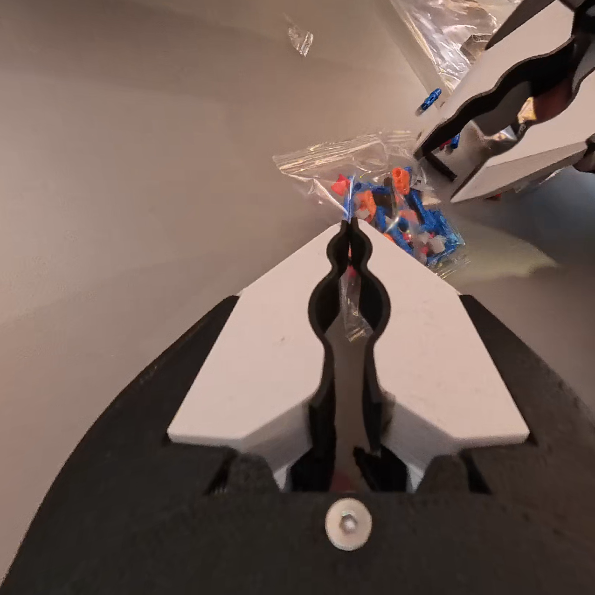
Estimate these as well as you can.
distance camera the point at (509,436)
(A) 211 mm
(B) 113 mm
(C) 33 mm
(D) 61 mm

D

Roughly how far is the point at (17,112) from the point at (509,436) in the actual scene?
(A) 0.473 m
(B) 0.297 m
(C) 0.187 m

C

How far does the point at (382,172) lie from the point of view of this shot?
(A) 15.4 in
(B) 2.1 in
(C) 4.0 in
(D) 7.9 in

D

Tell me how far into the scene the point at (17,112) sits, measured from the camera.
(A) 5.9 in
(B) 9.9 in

A

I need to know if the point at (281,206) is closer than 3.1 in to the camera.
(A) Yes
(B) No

B

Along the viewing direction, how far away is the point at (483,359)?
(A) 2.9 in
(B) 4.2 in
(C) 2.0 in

A

